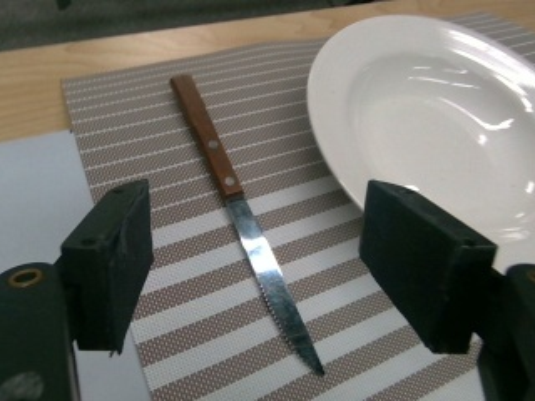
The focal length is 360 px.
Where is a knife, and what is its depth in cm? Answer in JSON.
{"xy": [234, 201], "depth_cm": 22.0}
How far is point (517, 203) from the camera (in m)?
0.24
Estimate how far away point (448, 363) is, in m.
0.20
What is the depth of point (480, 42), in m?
0.28
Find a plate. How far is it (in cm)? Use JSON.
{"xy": [443, 117], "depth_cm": 27.7}
